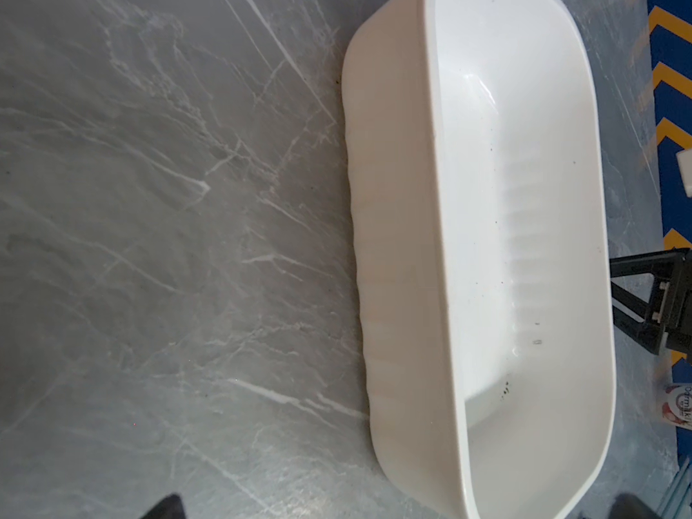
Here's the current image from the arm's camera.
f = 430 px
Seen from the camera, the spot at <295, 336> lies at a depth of 180 millimeters.
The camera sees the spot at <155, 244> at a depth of 151 millimeters.
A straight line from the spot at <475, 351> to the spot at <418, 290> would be 120 millimeters long.
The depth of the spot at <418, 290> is 160 millimeters.
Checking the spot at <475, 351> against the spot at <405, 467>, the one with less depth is the spot at <405, 467>.
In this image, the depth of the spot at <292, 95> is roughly 188 millimeters.
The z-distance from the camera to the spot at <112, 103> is 146 millimeters.
